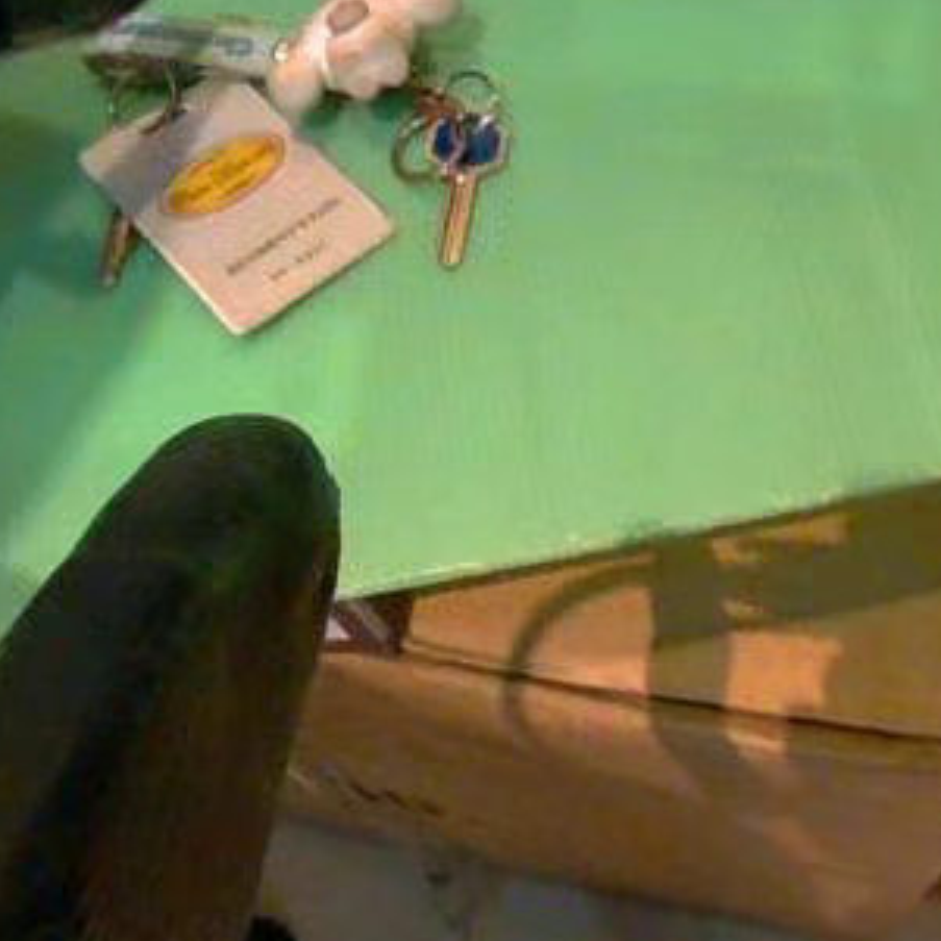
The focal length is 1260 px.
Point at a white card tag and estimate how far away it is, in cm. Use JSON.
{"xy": [248, 211], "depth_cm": 33.1}
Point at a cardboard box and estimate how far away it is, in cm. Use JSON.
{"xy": [770, 723], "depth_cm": 30.2}
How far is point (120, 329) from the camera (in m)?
0.323
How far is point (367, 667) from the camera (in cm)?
32.5
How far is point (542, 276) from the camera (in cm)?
31.4
